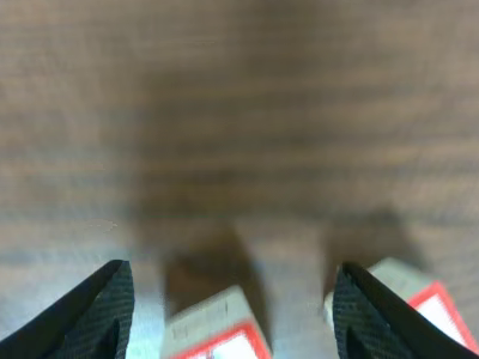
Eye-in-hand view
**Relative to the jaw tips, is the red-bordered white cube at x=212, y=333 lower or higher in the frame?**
Lower.

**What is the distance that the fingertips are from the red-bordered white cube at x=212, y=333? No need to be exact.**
Roughly 3 cm.

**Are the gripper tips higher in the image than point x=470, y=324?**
Yes.

